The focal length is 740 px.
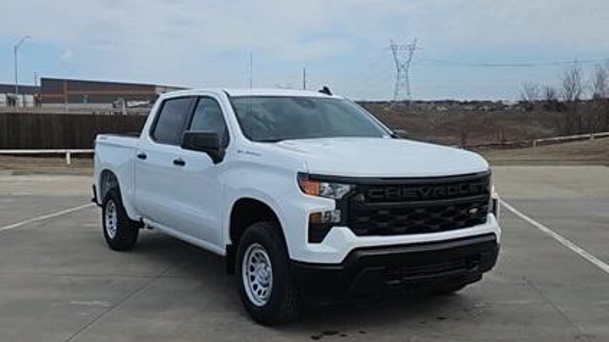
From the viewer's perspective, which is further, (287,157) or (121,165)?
(121,165)

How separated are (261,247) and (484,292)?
7.77 ft

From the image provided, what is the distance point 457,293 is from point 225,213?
7.48ft

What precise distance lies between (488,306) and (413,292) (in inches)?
37.2

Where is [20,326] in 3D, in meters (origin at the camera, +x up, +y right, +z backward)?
(-1.21, -2.21, -5.77)

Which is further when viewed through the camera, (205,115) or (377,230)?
(205,115)

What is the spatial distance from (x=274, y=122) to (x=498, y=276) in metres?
2.89

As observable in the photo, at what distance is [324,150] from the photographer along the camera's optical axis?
229 inches

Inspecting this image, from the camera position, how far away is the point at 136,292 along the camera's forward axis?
6938 mm

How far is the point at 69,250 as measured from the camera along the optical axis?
9120 mm

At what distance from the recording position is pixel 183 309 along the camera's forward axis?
249 inches

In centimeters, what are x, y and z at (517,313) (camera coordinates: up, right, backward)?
(-120, 179, -619)

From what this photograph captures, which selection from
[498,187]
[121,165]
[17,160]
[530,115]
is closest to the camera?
[121,165]

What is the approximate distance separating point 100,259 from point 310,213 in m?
4.09

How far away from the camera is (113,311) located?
626cm

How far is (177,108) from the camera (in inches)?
310

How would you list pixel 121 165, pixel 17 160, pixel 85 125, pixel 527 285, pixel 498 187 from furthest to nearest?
pixel 85 125, pixel 17 160, pixel 498 187, pixel 121 165, pixel 527 285

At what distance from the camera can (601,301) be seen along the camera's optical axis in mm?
6655

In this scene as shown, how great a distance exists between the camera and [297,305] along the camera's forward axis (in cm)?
565

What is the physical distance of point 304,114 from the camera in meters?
7.01

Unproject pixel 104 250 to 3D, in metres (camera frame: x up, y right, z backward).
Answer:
(-0.99, -2.47, -9.17)

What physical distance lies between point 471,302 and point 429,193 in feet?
5.03
